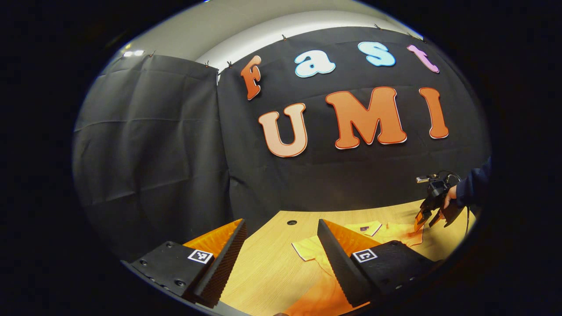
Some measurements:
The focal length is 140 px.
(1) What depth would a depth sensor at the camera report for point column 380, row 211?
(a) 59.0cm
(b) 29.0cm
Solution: (a)
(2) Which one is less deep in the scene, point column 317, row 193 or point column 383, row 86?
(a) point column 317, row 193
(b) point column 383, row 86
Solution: (b)
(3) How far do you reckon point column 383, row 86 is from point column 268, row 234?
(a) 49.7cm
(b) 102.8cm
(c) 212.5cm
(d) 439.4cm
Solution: (b)
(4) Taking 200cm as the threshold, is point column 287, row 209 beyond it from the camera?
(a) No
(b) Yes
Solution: (a)
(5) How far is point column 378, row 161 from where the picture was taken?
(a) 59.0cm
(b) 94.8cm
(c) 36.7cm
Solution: (a)
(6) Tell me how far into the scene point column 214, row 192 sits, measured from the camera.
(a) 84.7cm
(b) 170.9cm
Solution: (a)
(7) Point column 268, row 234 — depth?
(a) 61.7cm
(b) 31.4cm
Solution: (a)
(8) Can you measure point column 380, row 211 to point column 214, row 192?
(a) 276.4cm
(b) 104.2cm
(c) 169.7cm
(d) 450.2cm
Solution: (b)
